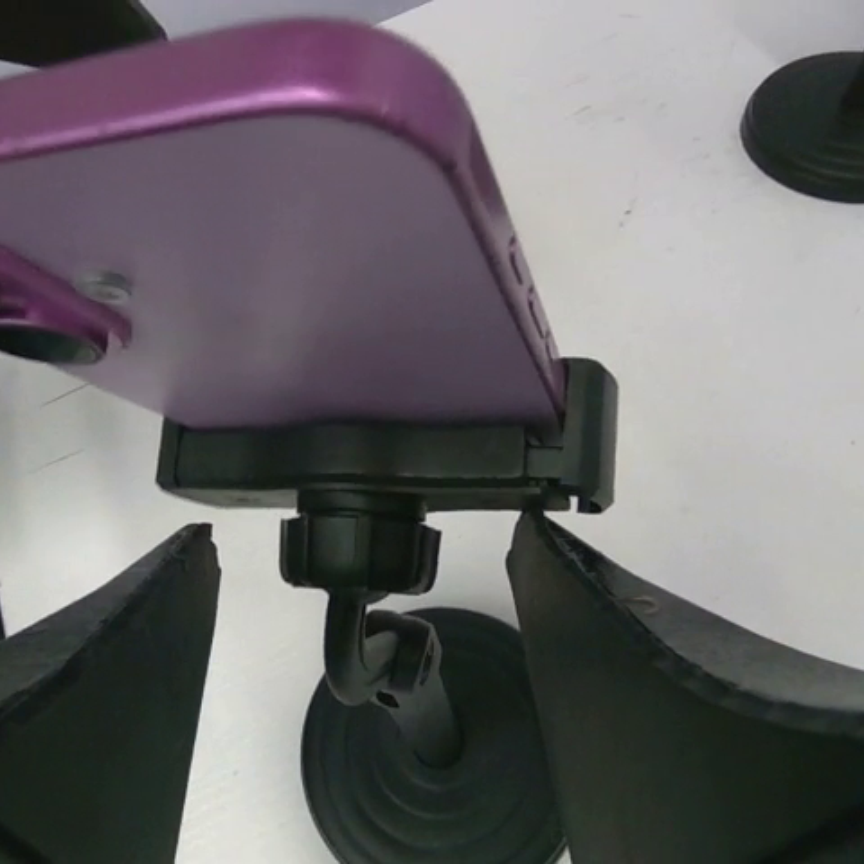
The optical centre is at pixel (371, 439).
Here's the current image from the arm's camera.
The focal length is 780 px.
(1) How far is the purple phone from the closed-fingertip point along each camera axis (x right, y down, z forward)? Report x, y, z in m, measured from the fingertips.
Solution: (-0.016, -0.040, -0.073)
